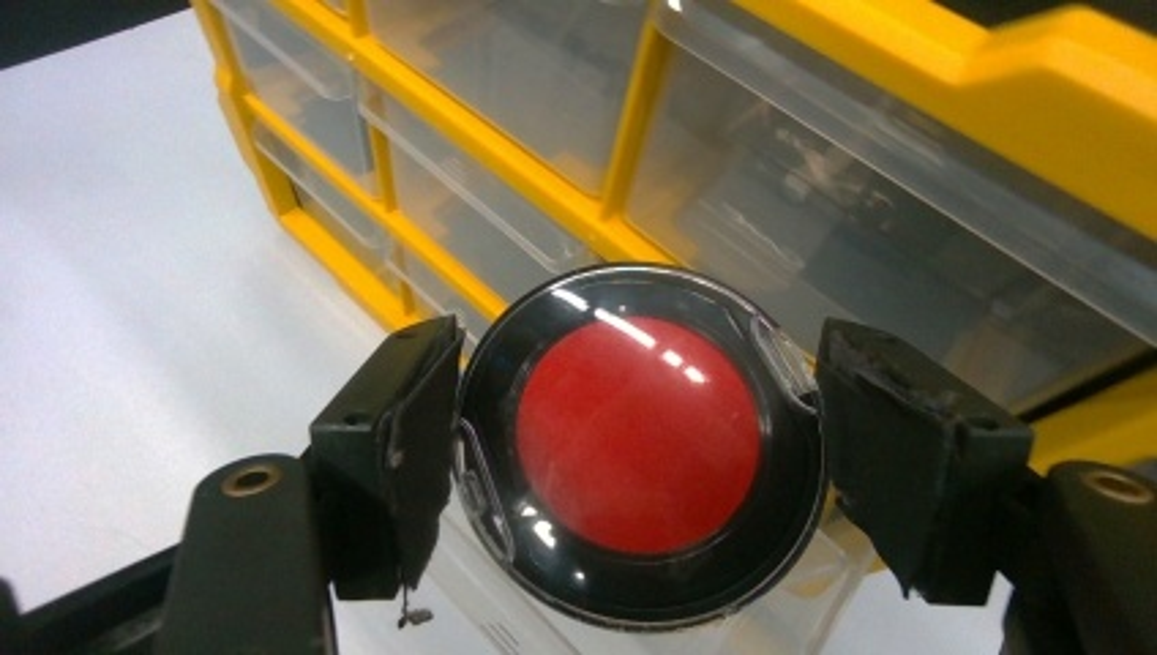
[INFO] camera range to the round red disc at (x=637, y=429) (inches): 3
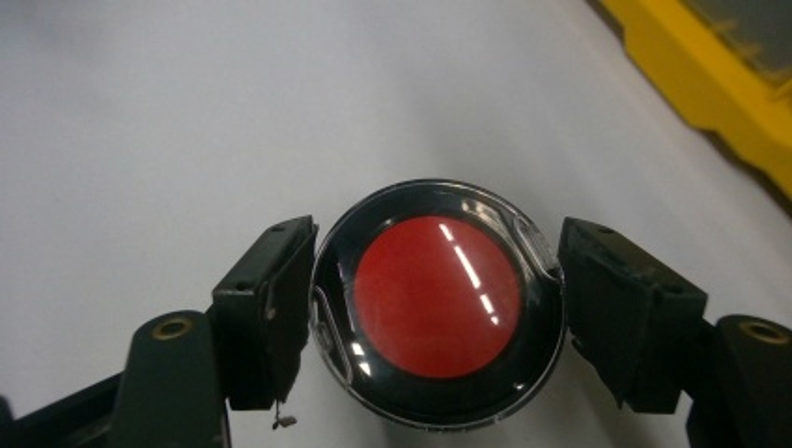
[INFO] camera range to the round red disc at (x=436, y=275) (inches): 3
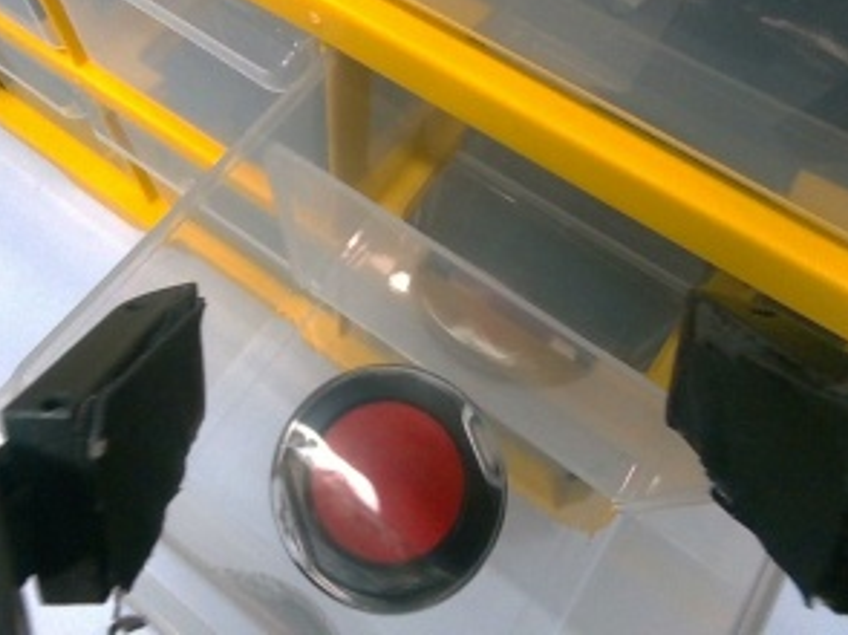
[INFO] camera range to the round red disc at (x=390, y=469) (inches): 7
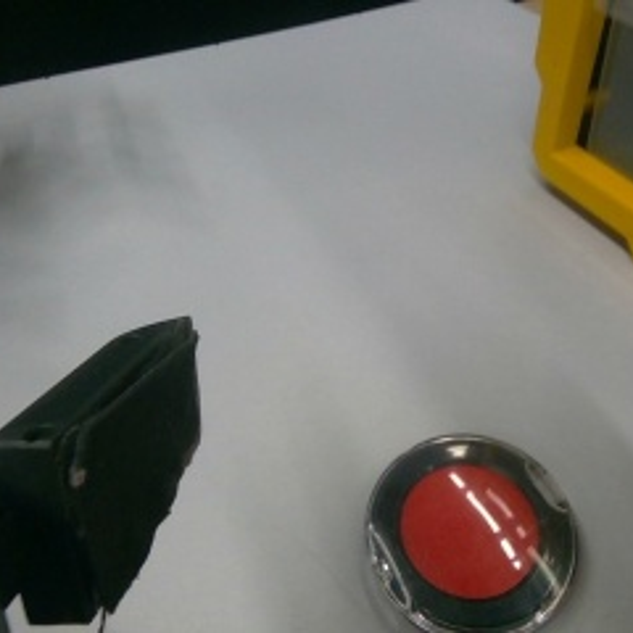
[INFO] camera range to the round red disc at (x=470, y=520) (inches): 7
